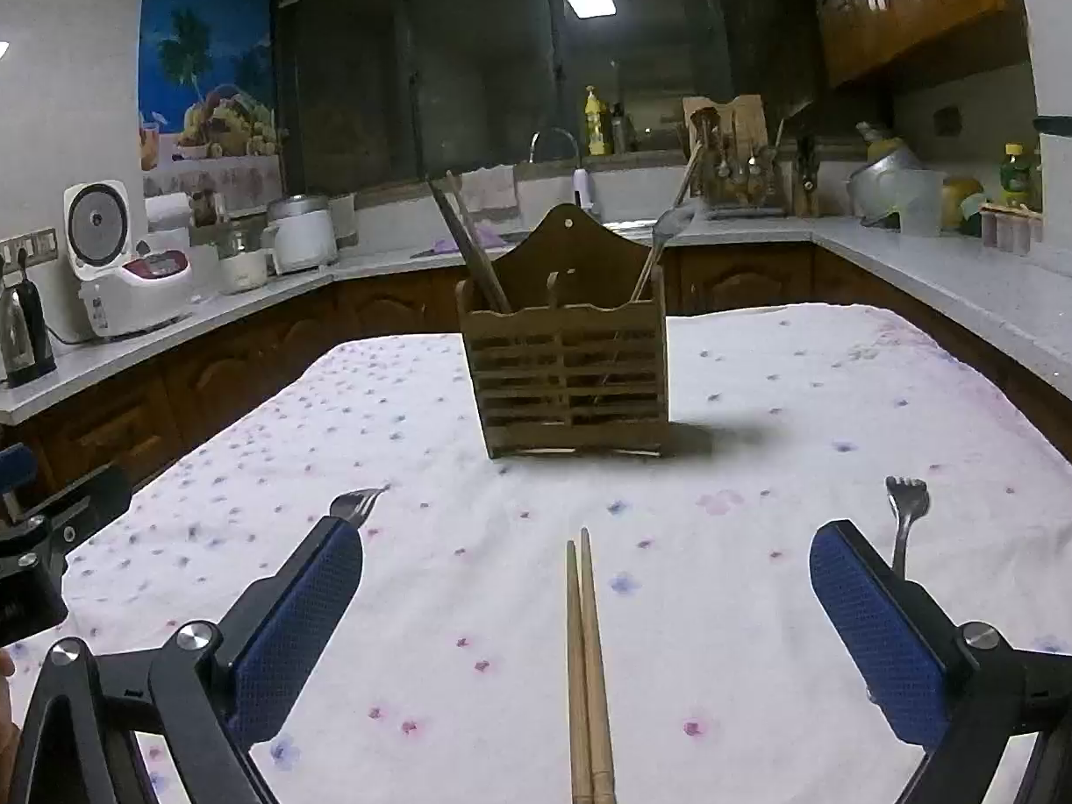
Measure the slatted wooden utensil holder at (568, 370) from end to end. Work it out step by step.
True size ≈ 18.9 cm
Edges: (558, 206), (565, 449)
Size in the image = √((565 − 558)² + (449 − 206)²) = 243 px
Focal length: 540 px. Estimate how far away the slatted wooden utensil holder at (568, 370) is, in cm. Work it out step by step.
Distance = focal length × true size ÷ size in the image = 540 × 18.9 ÷ 243 = 42.0 cm
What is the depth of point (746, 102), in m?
1.598
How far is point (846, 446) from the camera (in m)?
0.360
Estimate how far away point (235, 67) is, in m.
1.745
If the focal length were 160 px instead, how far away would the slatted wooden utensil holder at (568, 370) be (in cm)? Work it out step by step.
Distance = focal length × true size ÷ size in the image = 160 × 18.9 ÷ 243 = 12.4 cm
